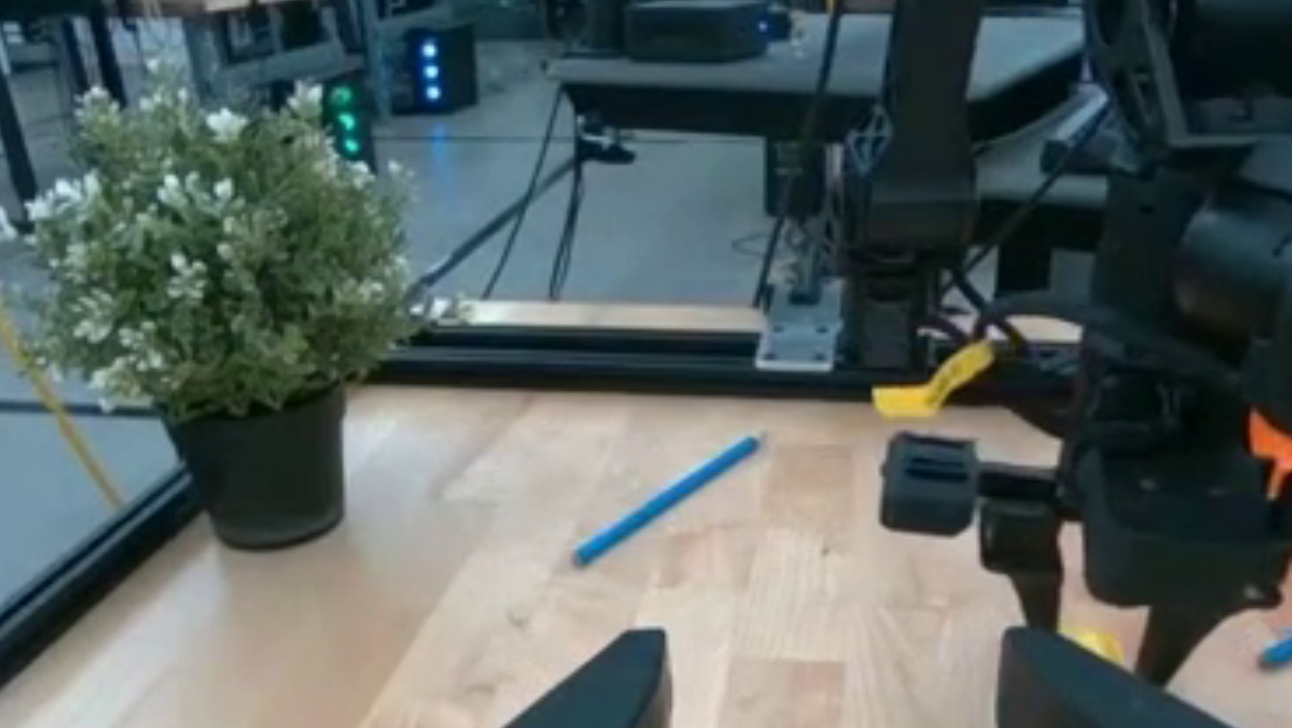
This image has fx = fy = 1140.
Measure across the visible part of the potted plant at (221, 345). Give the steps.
Real size ~ 20.8 cm
Opposite edges: (210, 111), (231, 544)
Apparent size = sqrt((231 - 210)**2 + (544 - 111)**2) = 434 px
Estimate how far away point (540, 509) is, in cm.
60.6
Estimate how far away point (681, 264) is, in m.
3.117
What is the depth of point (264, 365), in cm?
47.6
